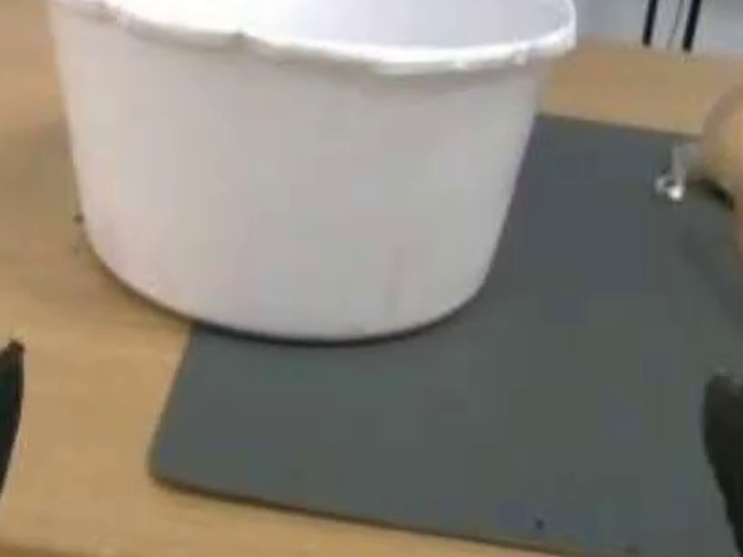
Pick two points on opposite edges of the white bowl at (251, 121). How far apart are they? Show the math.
Physical size ≈ 18.3 cm
Opposite edges: (62, 94), (519, 161)
Size in the image = √((519 - 62)² + (161 - 94)²) = 462 px
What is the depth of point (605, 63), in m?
0.741
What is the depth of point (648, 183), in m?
0.519
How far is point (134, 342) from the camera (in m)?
0.350
